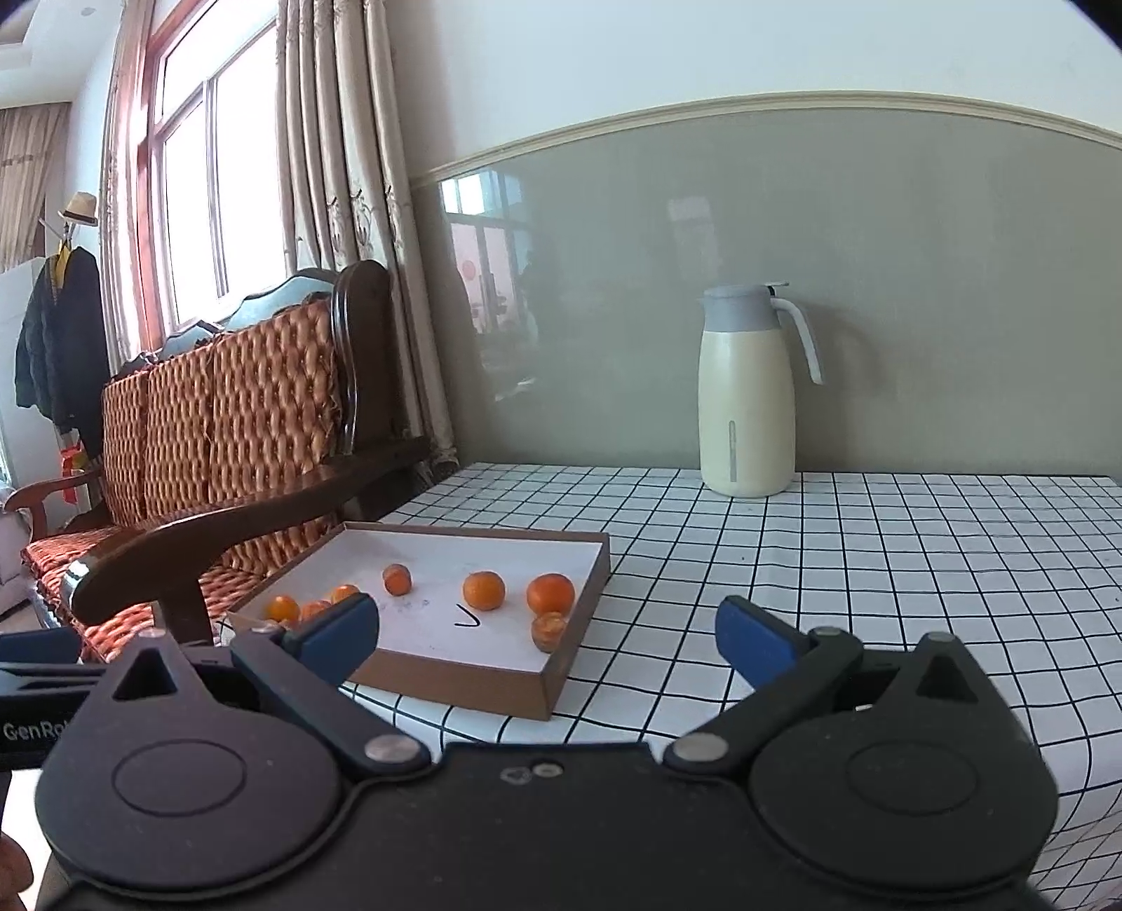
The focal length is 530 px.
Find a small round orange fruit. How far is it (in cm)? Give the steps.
Pixel: (484, 589)
Edges: (462, 591), (505, 591)
Size in pixels = 505 - 462 = 43 px
Physical size ≈ 4.0 cm
Depth = focal length * physical size / size in pixels = 530 * 4.0 / 43 = 49.3 cm
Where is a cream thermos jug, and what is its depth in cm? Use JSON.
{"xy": [745, 387], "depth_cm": 60.6}
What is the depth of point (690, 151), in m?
0.65
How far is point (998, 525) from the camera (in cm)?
44.7
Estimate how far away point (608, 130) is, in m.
0.69
